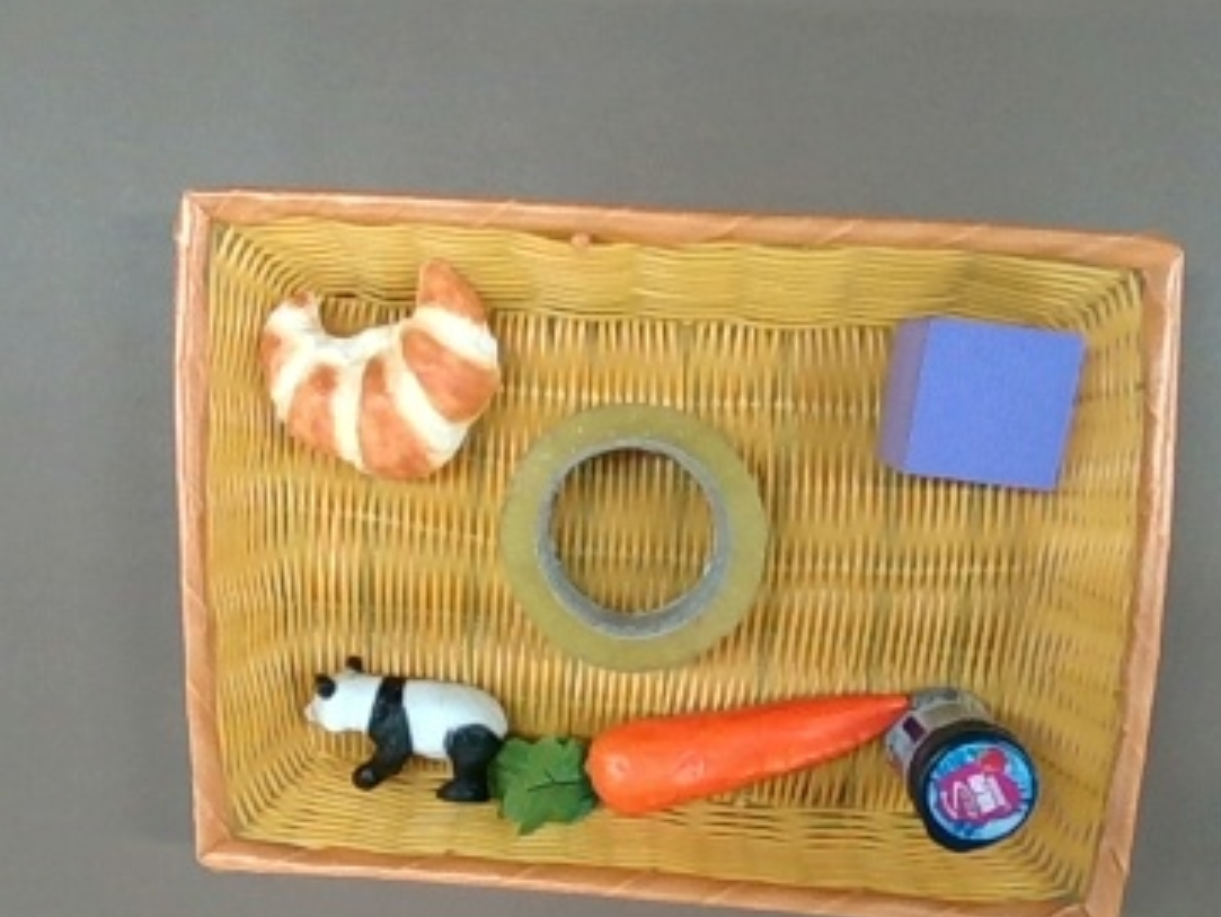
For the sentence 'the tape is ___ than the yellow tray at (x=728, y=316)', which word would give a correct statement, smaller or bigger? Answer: smaller
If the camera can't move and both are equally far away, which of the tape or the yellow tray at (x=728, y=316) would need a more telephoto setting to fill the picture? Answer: the tape
